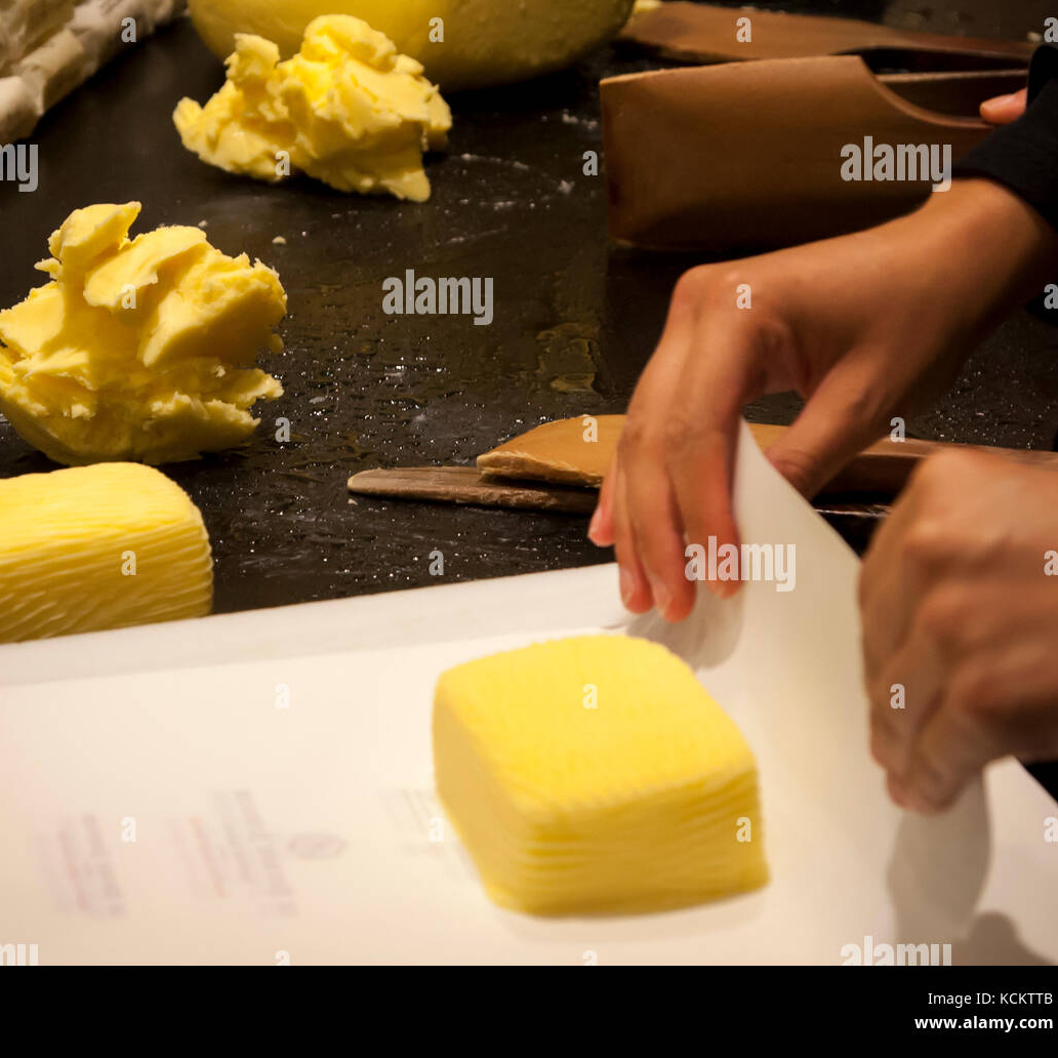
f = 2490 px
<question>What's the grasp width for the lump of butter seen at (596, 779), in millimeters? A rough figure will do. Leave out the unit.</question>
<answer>82</answer>
